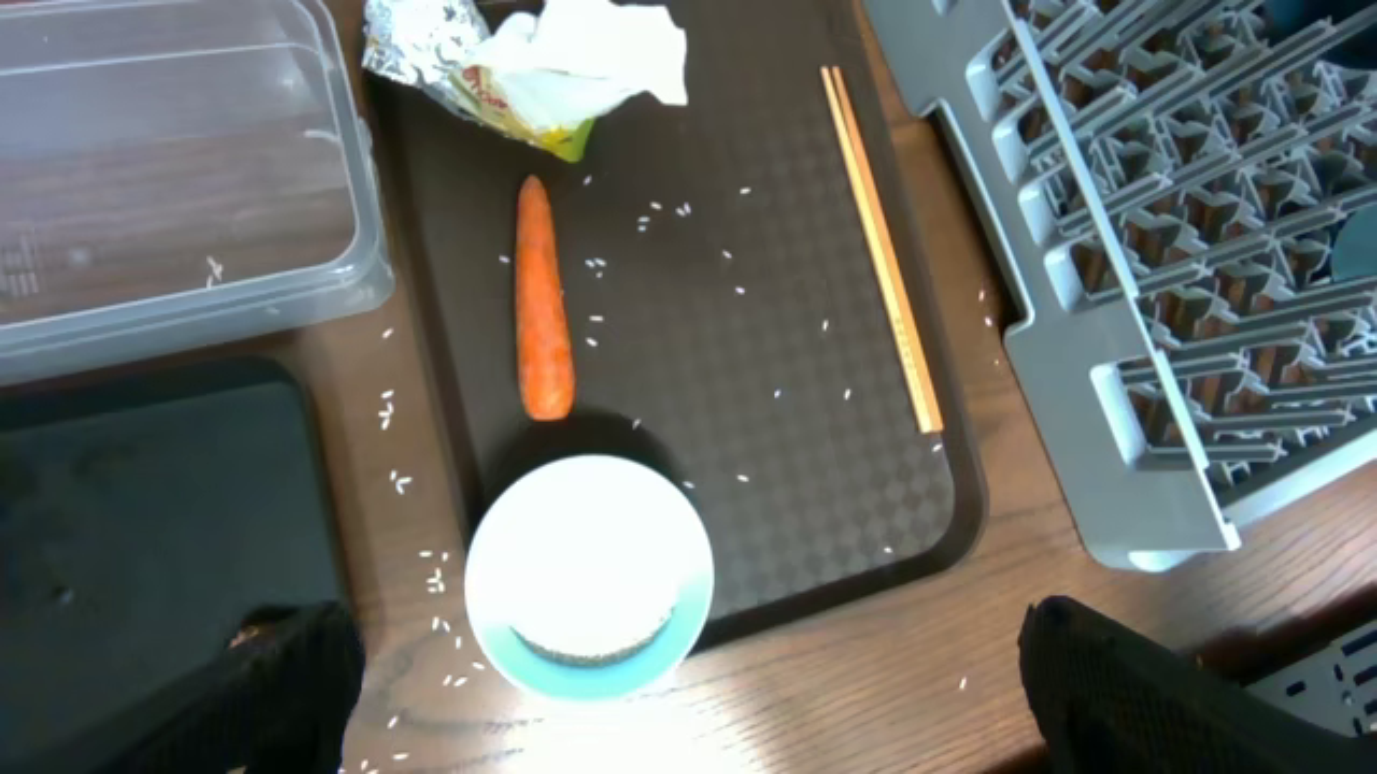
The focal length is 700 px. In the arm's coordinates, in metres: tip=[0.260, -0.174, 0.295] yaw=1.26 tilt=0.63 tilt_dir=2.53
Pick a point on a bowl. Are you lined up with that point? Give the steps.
Bowl: at (590, 517)
Spot straight below the gripper: (577, 526)
Error right in the picture ≈ 0.007 m
Error up in the picture ≈ 0.005 m
Picture right, in the arm's axes = (cos(yaw), sin(yaw)) = (cos(1.26), sin(1.26)) = (0.306, 0.952)
Picture up, in the arm's axes = (-sin(yaw), cos(yaw)) = (-0.952, 0.306)
Move = error right × picture right + error up × picture up = 0.007 × (0.306, 0.952) + 0.005 × (-0.952, 0.306) = (-0.003, 0.008) m
Target = tip + move = (0.260, -0.174) + (-0.003, 0.008) = (0.257, -0.166) m
Length of the move = √((-0.003)² + 0.008²) = 0.009 m
Lined up (within 0.02 m)? 0.009 < 0.02, so yes
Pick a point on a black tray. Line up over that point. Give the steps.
Black tray: at (853, 517)
Spot straight below the gripper: (577, 526)
Error right in the picture ≈ 0.163 m
Error up in the picture ≈ 0.003 m
Picture right, in the arm's axes = (cos(yaw), sin(yaw)) = (cos(1.26), sin(1.26)) = (0.306, 0.952)
Picture up, in the arm's axes = (-sin(yaw), cos(yaw)) = (-0.952, 0.306)
Move = error right × picture right + error up × picture up = 0.163 × (0.306, 0.952) + 0.003 × (-0.952, 0.306) = (0.047, 0.156) m
Target = tip + move = (0.260, -0.174) + (0.047, 0.156) = (0.307, -0.018) m
Length of the move = √(0.047² + 0.156²) = 0.163 m
Lined up to begin with (within 0.02 m)? 0.163 ≥ 0.02, so no
